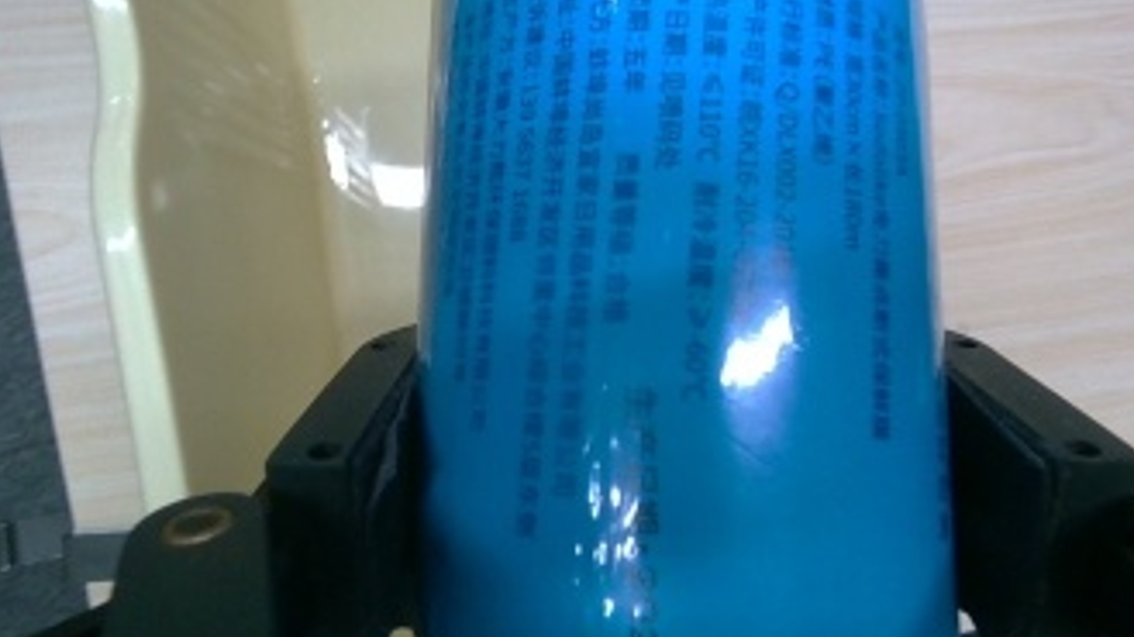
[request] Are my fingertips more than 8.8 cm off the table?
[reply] yes
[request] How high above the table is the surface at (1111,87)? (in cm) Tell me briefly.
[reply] It's 0.0 cm up.
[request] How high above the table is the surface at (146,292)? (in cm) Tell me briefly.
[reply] Its height is 14.8 cm.
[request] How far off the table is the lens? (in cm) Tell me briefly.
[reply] It's 32.5 cm up.
